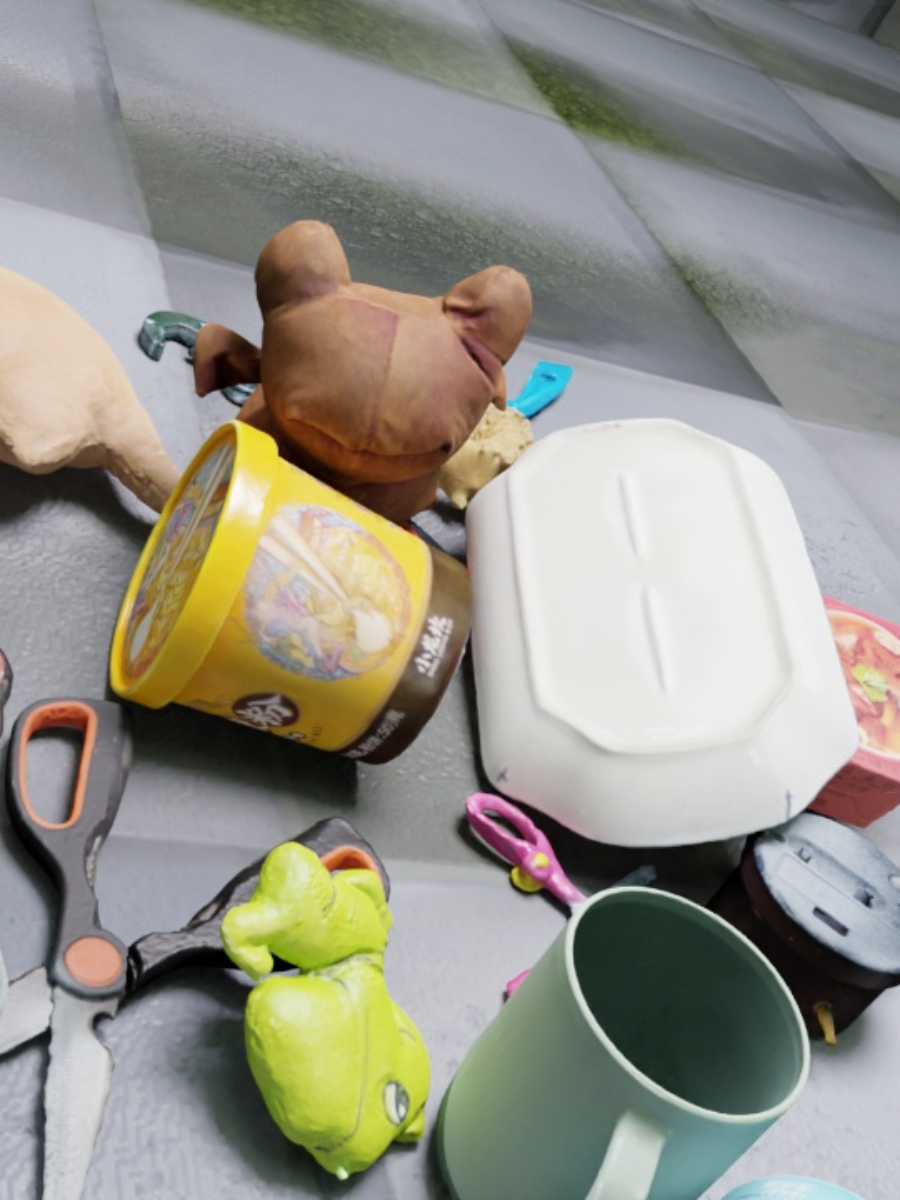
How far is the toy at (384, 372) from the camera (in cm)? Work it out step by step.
Edge pixels: (271, 236), (504, 405)
True size ≈ 12.9 cm
Apparent size = √((504 - 271)² + (405 - 236)²) = 288 px
Focal length ≈ 1530 px
Depth = focal length · true size / apparent size = 1530 · 12.9 / 288 = 68.5 cm
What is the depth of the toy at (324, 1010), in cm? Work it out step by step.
Edge pixels: (281, 843), (366, 1169)
True size ≈ 10.9 cm
Apparent size = √((366 - 281)² + (1169 - 843)²) = 337 px
Depth = focal length · true size / apparent size = 1530 · 10.9 / 337 = 49.5 cm
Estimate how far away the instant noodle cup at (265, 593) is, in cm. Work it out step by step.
Edge pixels: (146, 542), (446, 691)
True size ≈ 13.6 cm
Apparent size = √((446 - 146)² + (691 - 542)²) = 335 px
Depth = focal length · true size / apparent size = 1530 · 13.6 / 335 = 62.1 cm
